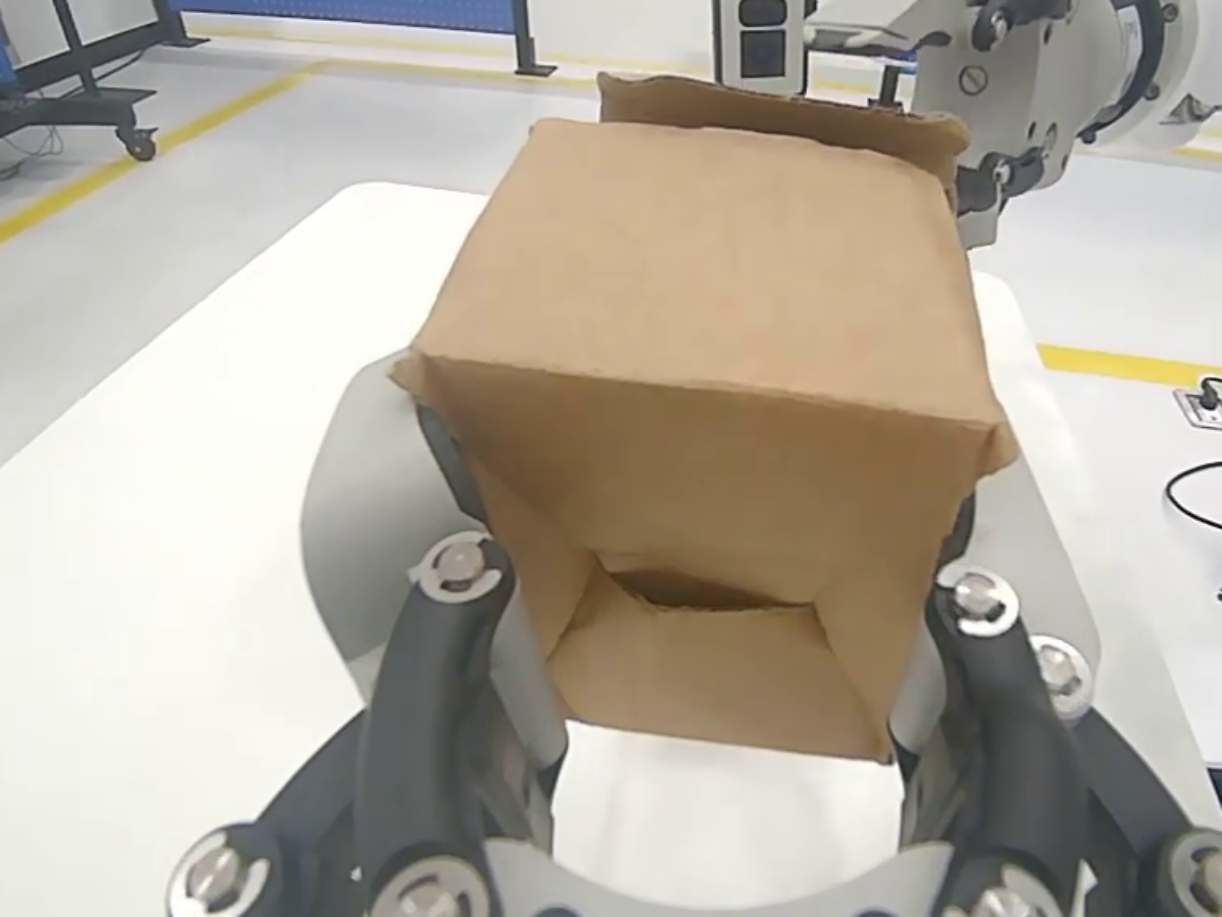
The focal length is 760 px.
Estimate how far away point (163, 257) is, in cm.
174.7
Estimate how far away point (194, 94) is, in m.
2.619
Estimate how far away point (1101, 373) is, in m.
1.687
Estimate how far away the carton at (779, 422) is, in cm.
10.1
